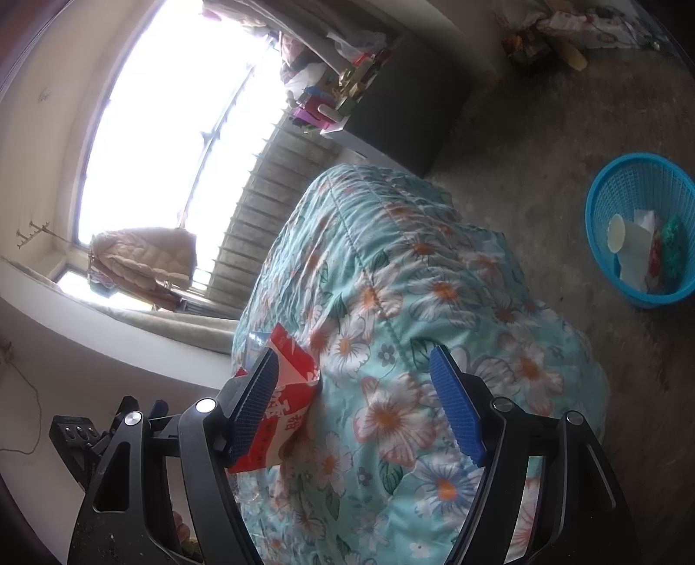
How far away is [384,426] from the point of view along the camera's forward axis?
6.67 inches

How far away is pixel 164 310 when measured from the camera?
1.640 meters

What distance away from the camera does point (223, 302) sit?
2.494m

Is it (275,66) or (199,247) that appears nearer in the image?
(275,66)

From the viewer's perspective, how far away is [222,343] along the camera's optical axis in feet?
4.768

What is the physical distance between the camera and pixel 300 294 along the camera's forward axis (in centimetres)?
34.8

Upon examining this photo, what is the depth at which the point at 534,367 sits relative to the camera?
144mm

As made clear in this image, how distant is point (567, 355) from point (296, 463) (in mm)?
294

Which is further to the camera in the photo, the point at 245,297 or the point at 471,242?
the point at 245,297

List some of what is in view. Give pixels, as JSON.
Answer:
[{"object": "blue mesh basket", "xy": [608, 208]}]

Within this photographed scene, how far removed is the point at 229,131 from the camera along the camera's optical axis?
1687 millimetres

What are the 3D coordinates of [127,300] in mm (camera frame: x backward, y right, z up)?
(-1544, -1807, -110)

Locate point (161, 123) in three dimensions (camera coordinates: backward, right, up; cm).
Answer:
(-149.7, -165.2, 139.1)

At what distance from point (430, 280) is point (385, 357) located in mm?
67

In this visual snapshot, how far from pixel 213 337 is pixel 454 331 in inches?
62.53

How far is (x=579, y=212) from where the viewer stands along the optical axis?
0.454 meters

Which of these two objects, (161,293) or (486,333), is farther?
(161,293)

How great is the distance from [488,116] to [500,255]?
0.838 m
